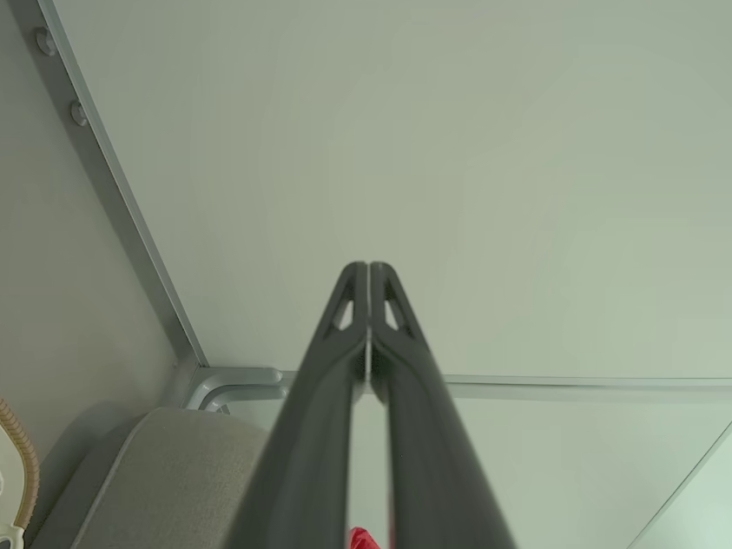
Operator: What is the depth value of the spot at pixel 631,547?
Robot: 1271 millimetres
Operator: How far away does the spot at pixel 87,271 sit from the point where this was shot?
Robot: 653 millimetres
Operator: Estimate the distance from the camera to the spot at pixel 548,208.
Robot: 609 millimetres
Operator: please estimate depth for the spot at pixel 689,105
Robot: 496 millimetres
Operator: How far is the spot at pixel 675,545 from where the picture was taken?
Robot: 1233 millimetres
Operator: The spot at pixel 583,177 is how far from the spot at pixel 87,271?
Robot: 758 millimetres
